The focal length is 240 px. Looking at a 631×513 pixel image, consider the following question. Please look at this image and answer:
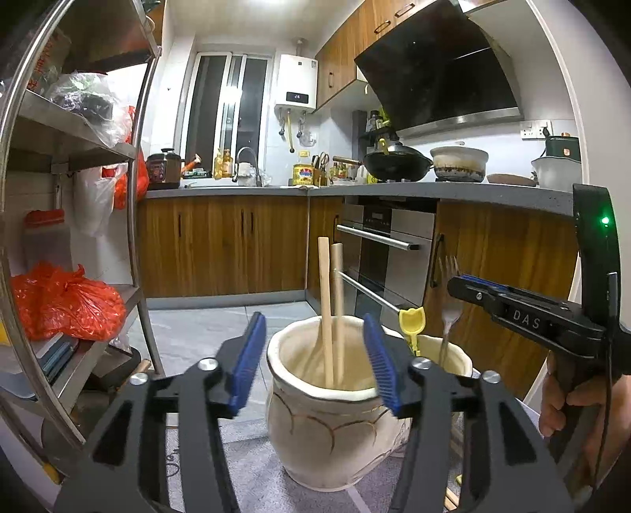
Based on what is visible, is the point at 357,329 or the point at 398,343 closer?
the point at 398,343

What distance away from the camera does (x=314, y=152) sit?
2.053 m

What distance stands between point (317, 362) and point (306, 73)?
232.0 cm

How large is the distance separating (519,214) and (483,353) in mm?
337

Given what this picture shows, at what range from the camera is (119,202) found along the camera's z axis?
0.935 meters

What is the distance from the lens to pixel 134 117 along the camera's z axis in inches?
19.78

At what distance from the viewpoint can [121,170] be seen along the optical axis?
0.636 m

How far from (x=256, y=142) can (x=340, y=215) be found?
1370mm

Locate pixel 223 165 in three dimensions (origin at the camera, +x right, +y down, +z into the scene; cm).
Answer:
(-75.8, -79.2, 186.4)

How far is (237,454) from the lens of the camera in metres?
0.158

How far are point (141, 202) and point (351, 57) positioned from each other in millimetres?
1682

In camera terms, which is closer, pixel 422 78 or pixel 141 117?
pixel 141 117

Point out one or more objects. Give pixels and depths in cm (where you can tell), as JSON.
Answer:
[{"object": "mat", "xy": [253, 474]}, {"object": "metal fork", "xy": [450, 308]}, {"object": "yellow utensil", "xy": [413, 325], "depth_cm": 20.0}]

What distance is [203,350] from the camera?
1083 millimetres

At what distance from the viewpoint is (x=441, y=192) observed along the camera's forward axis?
55.6cm

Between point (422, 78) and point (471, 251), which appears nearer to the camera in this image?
point (471, 251)

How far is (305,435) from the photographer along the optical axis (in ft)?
0.337

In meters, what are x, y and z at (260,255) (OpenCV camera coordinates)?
(-0.342, -0.024, 1.565)
